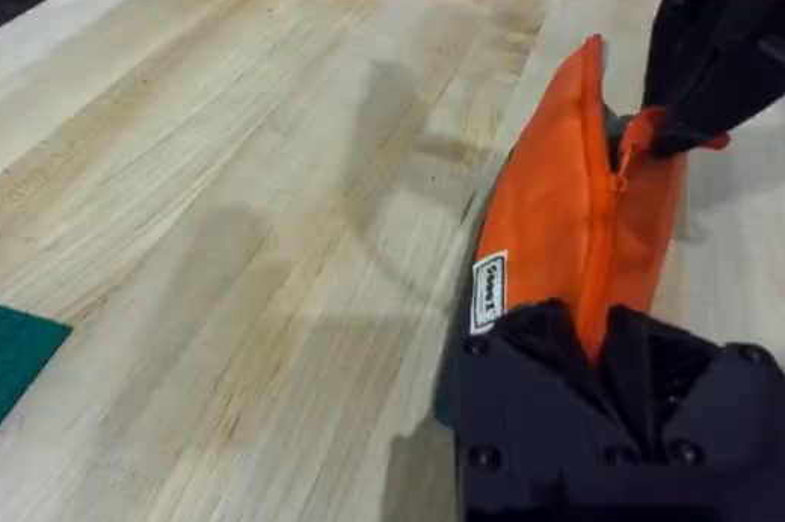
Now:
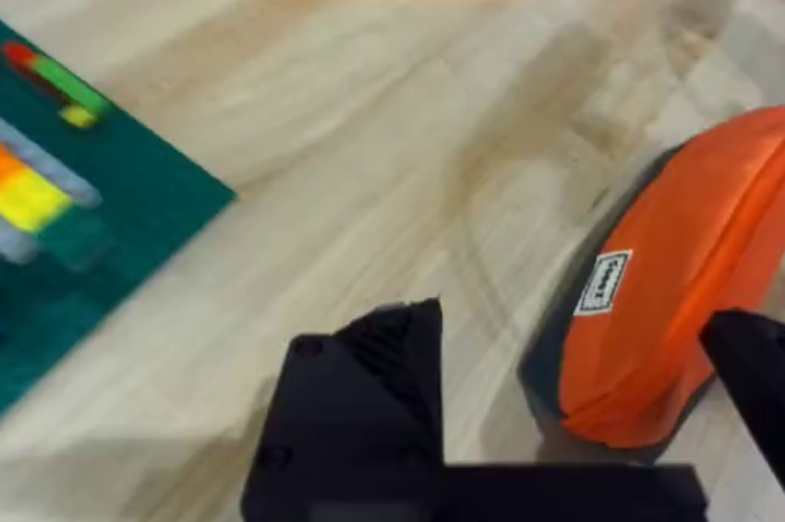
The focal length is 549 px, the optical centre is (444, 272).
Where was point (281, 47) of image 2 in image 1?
[95, 169]
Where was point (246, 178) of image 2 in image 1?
[79, 307]
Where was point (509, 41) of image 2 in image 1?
[336, 93]
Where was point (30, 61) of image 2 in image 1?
out of view
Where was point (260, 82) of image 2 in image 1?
[78, 209]
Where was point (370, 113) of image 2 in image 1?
[205, 202]
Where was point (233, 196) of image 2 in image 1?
[67, 331]
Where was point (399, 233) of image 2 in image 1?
[263, 307]
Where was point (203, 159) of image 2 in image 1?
[26, 303]
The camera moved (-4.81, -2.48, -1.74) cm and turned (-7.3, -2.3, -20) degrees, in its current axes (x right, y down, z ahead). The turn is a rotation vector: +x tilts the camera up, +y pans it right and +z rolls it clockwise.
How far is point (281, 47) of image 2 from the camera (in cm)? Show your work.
Same point in image 1: (95, 169)
Lens distortion: small
With the camera's turn undone = (95, 169) rotated by (7.3, 2.3, 20) degrees = (179, -15)
Disparity in x = 179 − 281 = -102 px
Pixels from centre = 179 − 444 = -265 px
Depth = (focal length × move right − pixels from centre × move ahead) ÷ disparity = (549 × (-4.81) − (-265) × (-1.74)) ÷ (-102) = (-2640.69 − 461.1) ÷ (-102) = -3101.79 ÷ (-102) = 30.4 cm
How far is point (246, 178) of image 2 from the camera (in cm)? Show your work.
Same point in image 1: (79, 307)
Lens distortion: small
With the camera's turn undone = (79, 307) rotated by (7.3, 2.3, 20) degrees = (127, 116)
Disparity in x = 127 − 246 = -119 px
Pixels from centre = 127 − 444 = -317 px
Depth = (focal length × move right − pixels from centre × move ahead) ÷ disparity = (549 × (-4.81) − (-317) × (-1.74)) ÷ (-119) = (-2640.69 − 551.58) ÷ (-119) = -3192.27 ÷ (-119) = 26.8 cm
